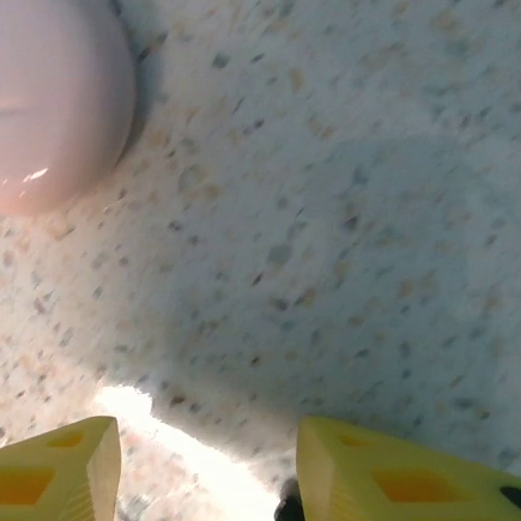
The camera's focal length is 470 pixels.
Getting the TCP in line with the pale pink round case at (19, 73) takes 3.4 centimeters left and 6.6 centimeters up.
The axial distance from the jaws to the pale pink round case at (19, 73) is 2.1 centimeters.
